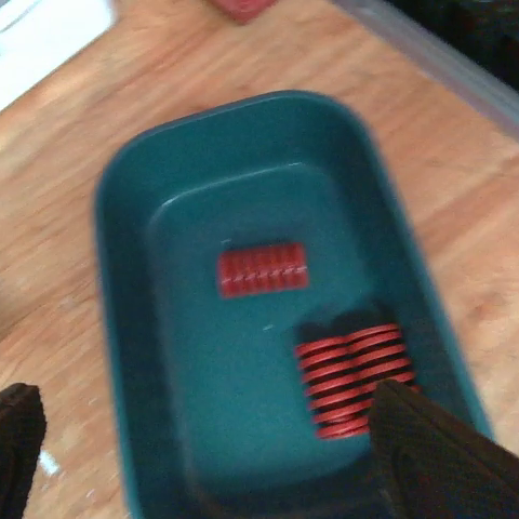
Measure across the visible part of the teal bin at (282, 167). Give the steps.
True size: about 16.2 cm
Edge pixels: (107, 332), (434, 291)
Apparent size = sqrt((434 - 107)^2 + (332 - 291)^2) = 330 px
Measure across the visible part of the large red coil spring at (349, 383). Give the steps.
True size: about 5.8 cm
Edge pixels: (306, 395), (412, 368)
Apparent size = sqrt((412 - 306)^2 + (395 - 368)^2) = 109 px
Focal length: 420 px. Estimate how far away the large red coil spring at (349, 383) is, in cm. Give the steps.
Depth = focal length * true size / apparent size = 420 * 5.8 / 109 = 22.3 cm
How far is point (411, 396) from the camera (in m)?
0.080
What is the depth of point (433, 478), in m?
0.070
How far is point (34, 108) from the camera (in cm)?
36.8
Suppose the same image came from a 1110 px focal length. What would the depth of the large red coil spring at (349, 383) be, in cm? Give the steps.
Depth = focal length * true size / apparent size = 1110 * 5.8 / 109 = 59.1 cm
